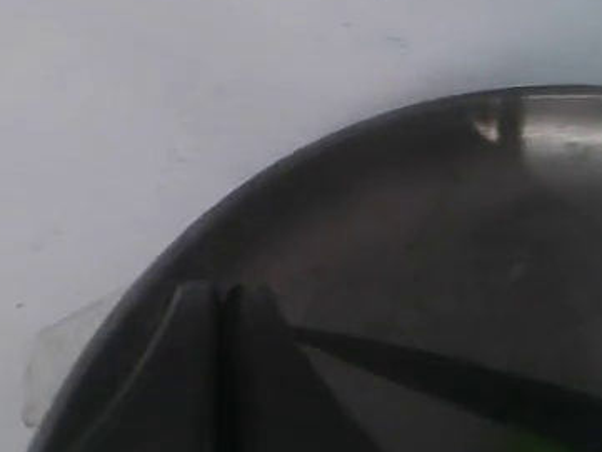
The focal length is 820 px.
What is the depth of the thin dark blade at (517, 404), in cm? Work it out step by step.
Real size ≈ 1.2 cm
Endpoints: (511, 425), (527, 378)
Size in pixels = sqrt((527 - 511)^2 + (425 - 378)^2) = 50 px
Depth = focal length * real size / size in pixels = 820 * 1.2 / 50 = 19.7 cm
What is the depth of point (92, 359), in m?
0.20
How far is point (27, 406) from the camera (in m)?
0.20
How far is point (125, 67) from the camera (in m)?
0.26
